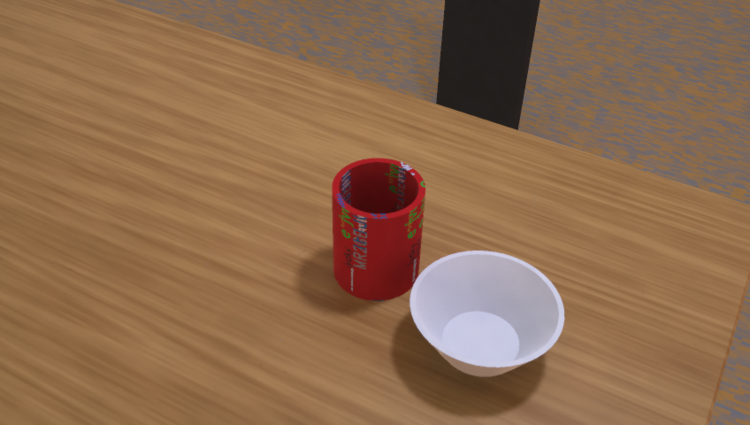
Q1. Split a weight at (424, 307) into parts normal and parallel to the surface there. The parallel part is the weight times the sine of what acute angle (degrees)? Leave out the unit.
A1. 61

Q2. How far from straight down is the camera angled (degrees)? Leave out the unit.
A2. 48

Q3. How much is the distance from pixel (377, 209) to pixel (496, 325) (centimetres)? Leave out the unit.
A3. 11.0

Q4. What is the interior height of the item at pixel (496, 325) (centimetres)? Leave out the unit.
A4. 3.3

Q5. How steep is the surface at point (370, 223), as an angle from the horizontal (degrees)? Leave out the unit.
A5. 90

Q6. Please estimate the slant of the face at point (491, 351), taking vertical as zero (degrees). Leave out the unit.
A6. 90

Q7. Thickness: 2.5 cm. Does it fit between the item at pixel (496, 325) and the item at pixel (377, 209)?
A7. no

